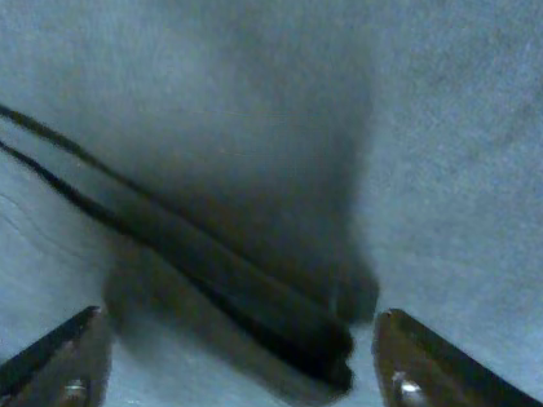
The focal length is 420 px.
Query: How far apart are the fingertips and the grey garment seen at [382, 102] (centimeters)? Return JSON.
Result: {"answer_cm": 5.8}
